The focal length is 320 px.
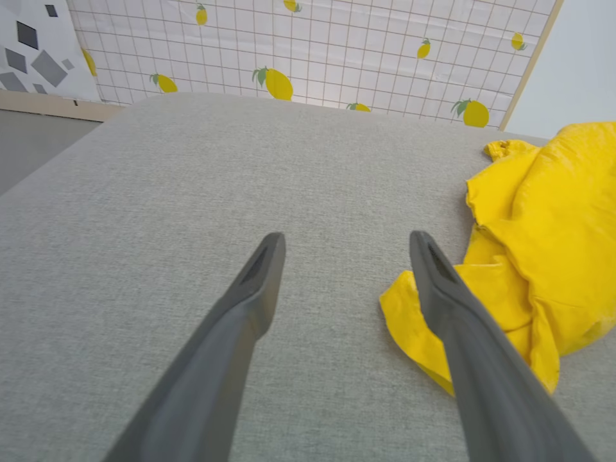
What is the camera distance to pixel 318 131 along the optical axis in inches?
13.90

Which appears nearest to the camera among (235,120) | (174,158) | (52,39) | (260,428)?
(260,428)

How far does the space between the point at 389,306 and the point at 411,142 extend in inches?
9.23

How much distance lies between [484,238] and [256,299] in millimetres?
182

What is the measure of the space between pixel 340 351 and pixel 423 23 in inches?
33.93

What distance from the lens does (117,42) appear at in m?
0.863

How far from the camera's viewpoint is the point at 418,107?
0.881 metres

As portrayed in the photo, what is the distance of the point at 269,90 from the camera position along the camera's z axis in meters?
0.898

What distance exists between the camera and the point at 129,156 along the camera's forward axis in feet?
0.999

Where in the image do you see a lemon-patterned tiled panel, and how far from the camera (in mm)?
[309,51], 820 mm

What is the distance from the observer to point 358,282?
0.203 meters

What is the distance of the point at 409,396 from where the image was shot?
0.161 m

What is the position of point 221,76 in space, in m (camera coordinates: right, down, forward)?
(-0.246, -0.444, 0.894)

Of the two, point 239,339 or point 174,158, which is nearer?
point 239,339

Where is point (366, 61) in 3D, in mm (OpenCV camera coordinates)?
(159, -460, 818)

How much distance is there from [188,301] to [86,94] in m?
1.093

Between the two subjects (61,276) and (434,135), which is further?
(434,135)

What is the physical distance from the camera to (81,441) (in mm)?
148
